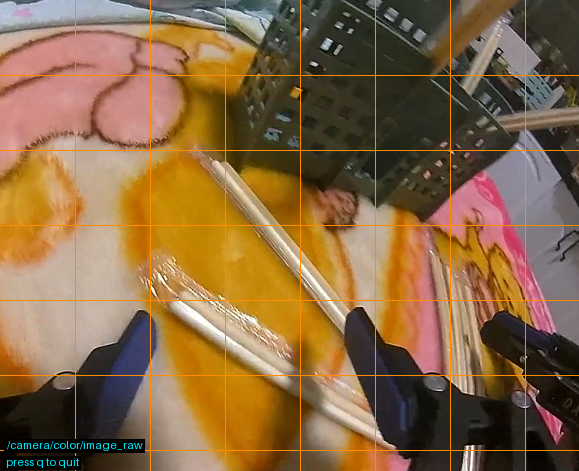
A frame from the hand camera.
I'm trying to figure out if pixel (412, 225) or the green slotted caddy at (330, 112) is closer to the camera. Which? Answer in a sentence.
That's the green slotted caddy at (330, 112).
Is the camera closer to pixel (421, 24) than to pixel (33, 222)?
no
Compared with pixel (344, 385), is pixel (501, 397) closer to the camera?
no
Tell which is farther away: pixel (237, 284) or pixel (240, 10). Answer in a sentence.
Pixel (240, 10), it's more distant.
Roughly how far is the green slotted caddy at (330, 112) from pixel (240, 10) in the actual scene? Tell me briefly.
About 23.5 cm apart.
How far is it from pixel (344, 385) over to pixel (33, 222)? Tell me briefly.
About 15.1 cm apart.
